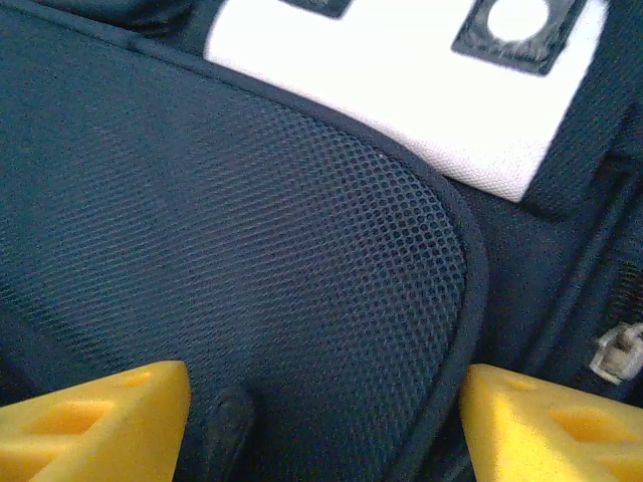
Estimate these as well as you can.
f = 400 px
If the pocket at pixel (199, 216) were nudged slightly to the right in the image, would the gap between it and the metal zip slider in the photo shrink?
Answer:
yes
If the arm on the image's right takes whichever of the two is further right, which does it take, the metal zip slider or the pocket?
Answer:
the metal zip slider
